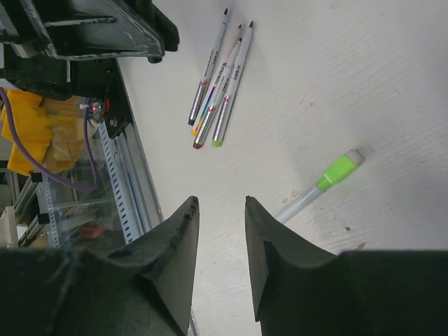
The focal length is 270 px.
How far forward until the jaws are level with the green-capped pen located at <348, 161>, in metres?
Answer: Around 0.06m
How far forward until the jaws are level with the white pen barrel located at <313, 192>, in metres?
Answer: Around 0.05m
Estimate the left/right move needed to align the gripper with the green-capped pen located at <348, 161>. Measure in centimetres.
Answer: 10cm right
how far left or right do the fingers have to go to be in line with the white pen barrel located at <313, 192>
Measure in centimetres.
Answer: 8cm right
